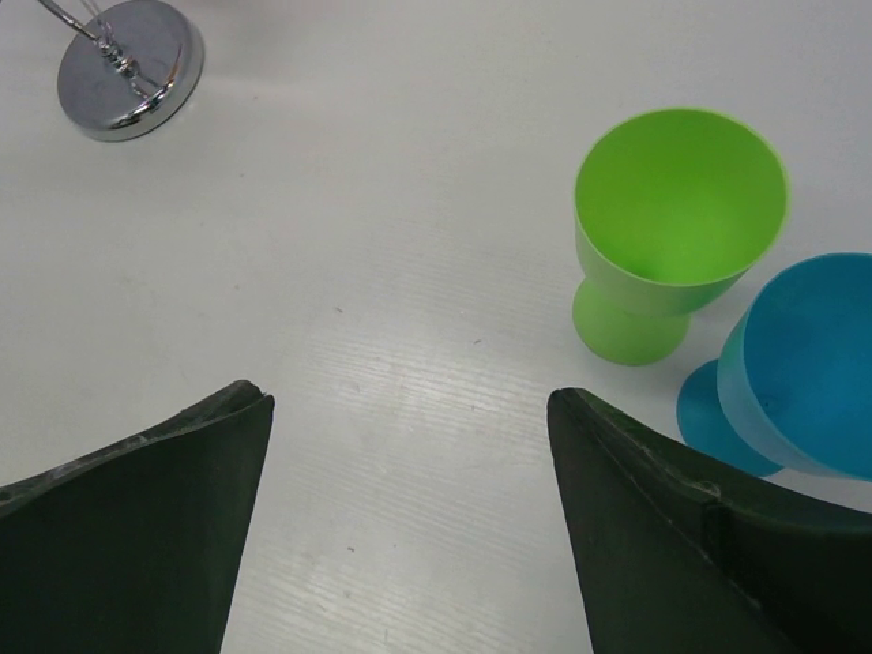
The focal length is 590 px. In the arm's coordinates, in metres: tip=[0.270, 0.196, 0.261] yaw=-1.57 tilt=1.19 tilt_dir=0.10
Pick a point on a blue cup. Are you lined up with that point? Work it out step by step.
Blue cup: at (848, 388)
Going straight down, the gripper lands at: (504, 466)
Error right in the image ≈ 0.172 m
Error up in the image ≈ 0.027 m
Image right, in the arm's axes = (cos(yaw), sin(yaw)) = (cos(-1.57), sin(-1.57)) = (0.001, -1.000)
Image up, in the arm's axes = (-sin(yaw), cos(yaw)) = (1.000, 0.001)
Move = error right × image right + error up × image up = 0.172 × (0.001, -1.000) + 0.027 × (1.000, 0.001) = (0.027, -0.172) m
New position = tip + move = (0.270, 0.196) + (0.027, -0.172) = (0.297, 0.024) m
Length of the move = √(0.027² + (-0.172)²) = 0.174 m
Lined up (within 0.02 m)? 0.174 ≥ 0.02, so no
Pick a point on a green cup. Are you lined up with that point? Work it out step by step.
Green cup: at (683, 187)
Going straight down, the gripper lands at: (504, 466)
Error right in the image ≈ 0.103 m
Error up in the image ≈ 0.120 m
Image right, in the arm's axes = (cos(yaw), sin(yaw)) = (cos(-1.57), sin(-1.57)) = (0.001, -1.000)
Image up, in the arm's axes = (-sin(yaw), cos(yaw)) = (1.000, 0.001)
Move = error right × image right + error up × image up = 0.103 × (0.001, -1.000) + 0.120 × (1.000, 0.001) = (0.120, -0.103) m
New position = tip + move = (0.270, 0.196) + (0.120, -0.103) = (0.390, 0.093) m
Length of the move = √(0.120² + (-0.103)²) = 0.158 m
Lined up (within 0.02 m)? 0.158 ≥ 0.02, so no
